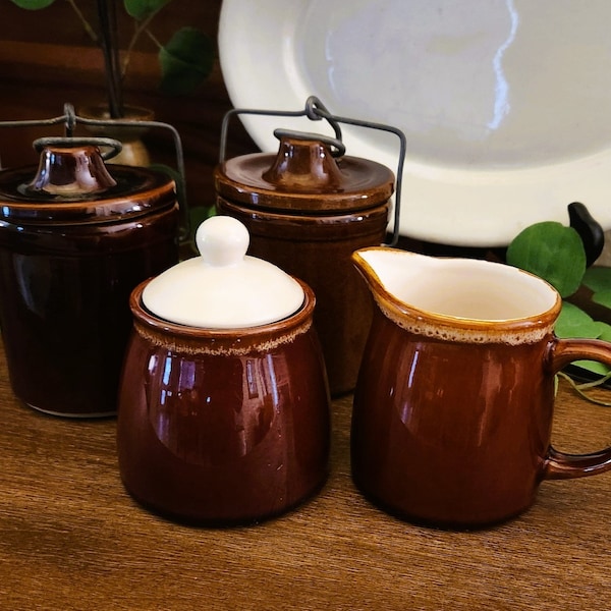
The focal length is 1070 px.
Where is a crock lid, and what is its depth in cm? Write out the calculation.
Position in the image: (304, 177)
Opposite edges: (215, 175), (392, 181)
Size in pixels = sqrt((392 - 215)**2 + (181 - 175)**2) = 177 px
Real size ~ 8.1 cm
Depth = focal length * real size / size in pixels = 1070 * 8.1 / 177 = 49.0 cm
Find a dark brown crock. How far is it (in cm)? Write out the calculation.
Position in the image: (315, 232)
Opposite edges: (280, 141), (353, 385)
Size in pixels = sqrt((353 - 280)**2 + (385 - 141)**2) = 255 px
Real size ~ 11.7 cm
Depth = focal length * real size / size in pixels = 1070 * 11.7 / 255 = 49.1 cm
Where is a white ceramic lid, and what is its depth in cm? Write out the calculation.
Position in the image: (222, 283)
Opposite edges: (147, 285), (299, 285)
Size in pixels = 299 - 147 = 152 px
Real size ~ 5.9 cm
Depth = focal length * real size / size in pixels = 1070 * 5.9 / 152 = 41.5 cm
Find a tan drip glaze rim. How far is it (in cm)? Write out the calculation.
Position in the image: (458, 323)
Opposite edges: (358, 270), (554, 321)
Size in pixels = sqrt((554 - 358)**2 + (321 - 270)**2) = 203 px
Real size ~ 7.8 cm
Depth = focal length * real size / size in pixels = 1070 * 7.8 / 203 = 41.1 cm
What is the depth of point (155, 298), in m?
0.419
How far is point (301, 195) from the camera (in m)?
0.476
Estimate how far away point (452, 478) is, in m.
0.422
